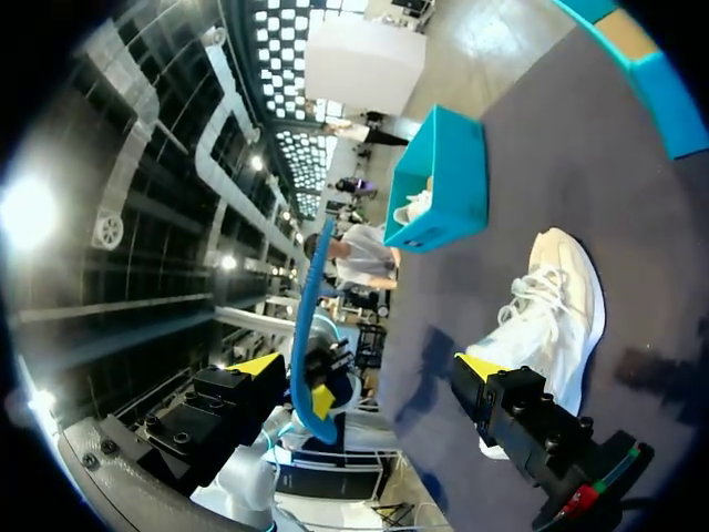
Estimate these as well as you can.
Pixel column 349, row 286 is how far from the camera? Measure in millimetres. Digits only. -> 3771
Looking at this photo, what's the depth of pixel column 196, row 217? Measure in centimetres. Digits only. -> 433.1
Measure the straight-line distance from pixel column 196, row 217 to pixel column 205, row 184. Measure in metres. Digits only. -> 0.842
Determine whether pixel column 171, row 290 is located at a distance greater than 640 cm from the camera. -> no
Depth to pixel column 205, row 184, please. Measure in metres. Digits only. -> 4.337
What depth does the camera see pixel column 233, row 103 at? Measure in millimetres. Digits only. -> 4121
